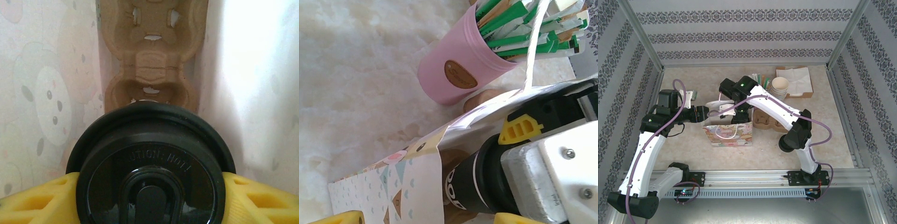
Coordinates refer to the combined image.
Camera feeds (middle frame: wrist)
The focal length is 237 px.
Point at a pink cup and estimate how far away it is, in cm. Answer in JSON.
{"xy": [464, 70], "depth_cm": 33.4}
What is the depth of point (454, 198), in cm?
30.0
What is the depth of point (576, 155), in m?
0.114
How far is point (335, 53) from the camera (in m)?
0.358
